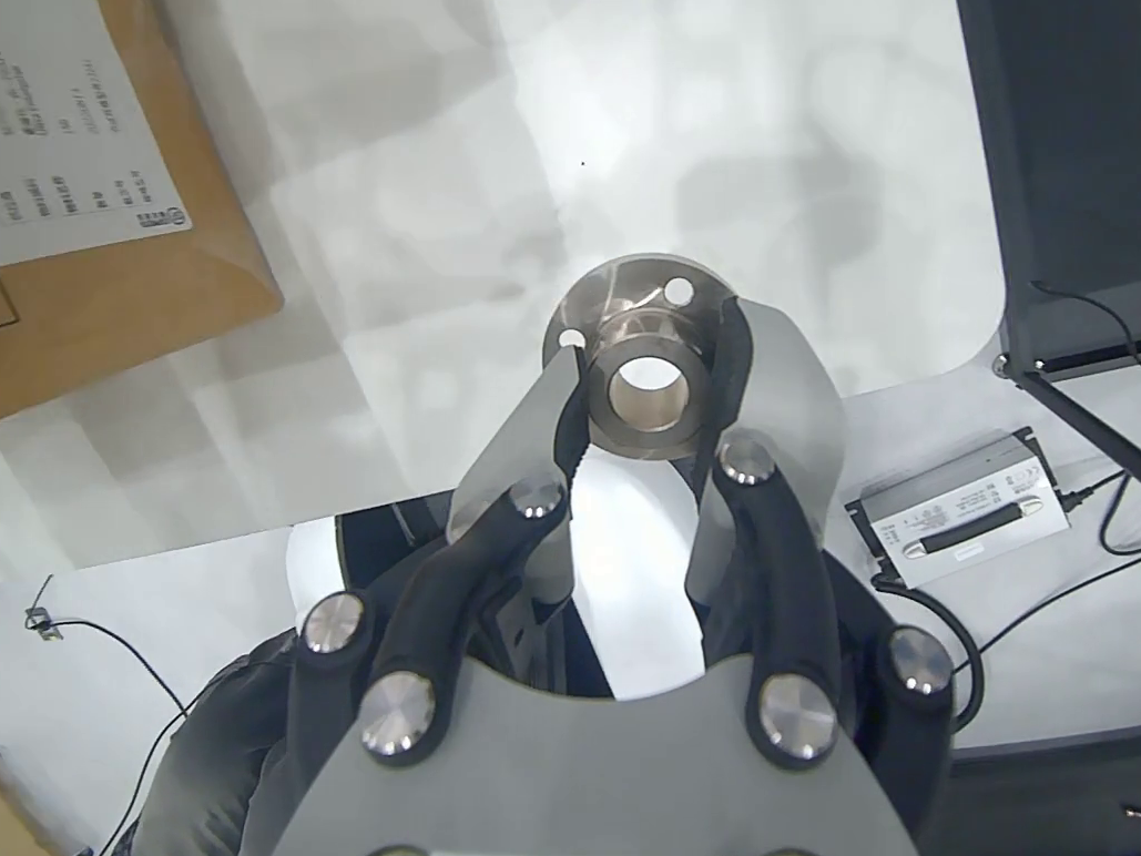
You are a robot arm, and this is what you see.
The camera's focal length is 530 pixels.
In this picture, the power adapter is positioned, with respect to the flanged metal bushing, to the right.
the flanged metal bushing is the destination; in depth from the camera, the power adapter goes closer
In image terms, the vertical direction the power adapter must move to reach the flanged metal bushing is up.
